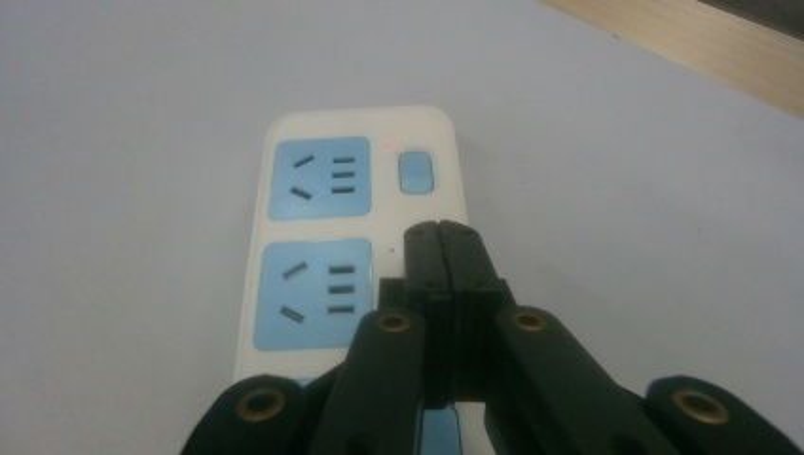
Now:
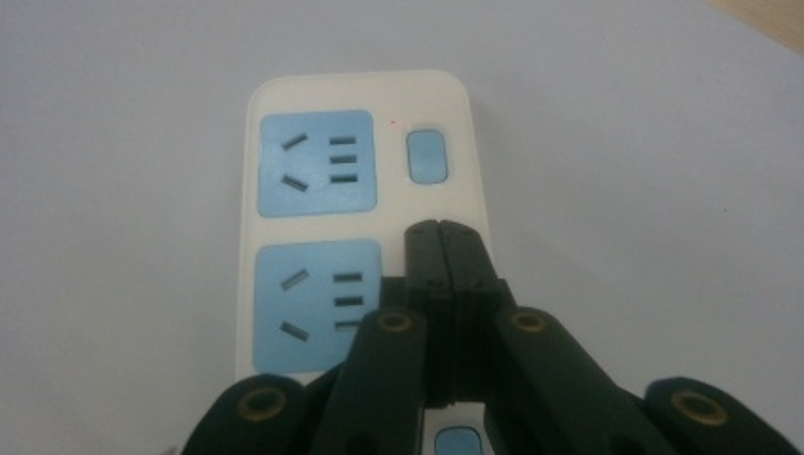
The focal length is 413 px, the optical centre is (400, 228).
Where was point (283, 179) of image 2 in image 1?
[291, 190]
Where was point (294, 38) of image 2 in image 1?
[311, 91]
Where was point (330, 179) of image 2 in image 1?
[332, 190]
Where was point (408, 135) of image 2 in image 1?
[400, 156]
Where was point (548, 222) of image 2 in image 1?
[532, 239]
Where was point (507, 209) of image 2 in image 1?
[493, 227]
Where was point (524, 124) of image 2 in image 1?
[509, 156]
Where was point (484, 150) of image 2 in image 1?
[473, 178]
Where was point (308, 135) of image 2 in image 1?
[315, 156]
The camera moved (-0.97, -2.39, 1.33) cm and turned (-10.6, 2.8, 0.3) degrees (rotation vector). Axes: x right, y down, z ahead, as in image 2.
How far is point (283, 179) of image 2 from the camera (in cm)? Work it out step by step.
Same point in image 1: (291, 190)
Lens distortion: small
Without the rotation = (291, 190) rotated by (10.6, -2.8, -0.3) degrees = (264, 110)
Disparity in y = 110 − 179 = -69 px
Pixels from centre = 110 − 228 = -118 px
Depth = (focal length × move down − pixels from centre × move ahead) / disparity = (413 × (-2.39) − (-118) × 1.33) / (-69) = (-987.07 − (-156.94)) / (-69) = -830.13 / (-69) = 12.0 cm
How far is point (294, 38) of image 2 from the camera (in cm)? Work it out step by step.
Same point in image 1: (311, 91)
Lens distortion: small
Without the rotation = (311, 91) rotated by (10.6, -2.8, -0.3) degrees = (280, -2)
Disparity in y = -2 − 38 = -40 px
Pixels from centre = -2 − 228 = -230 px
Depth = (focal length × move down − pixels from centre × move ahead) / disparity = (413 × (-2.39) − (-230) × 1.33) / (-40) = (-987.07 − (-305.9)) / (-40) = -681.17 / (-40) = 17.0 cm
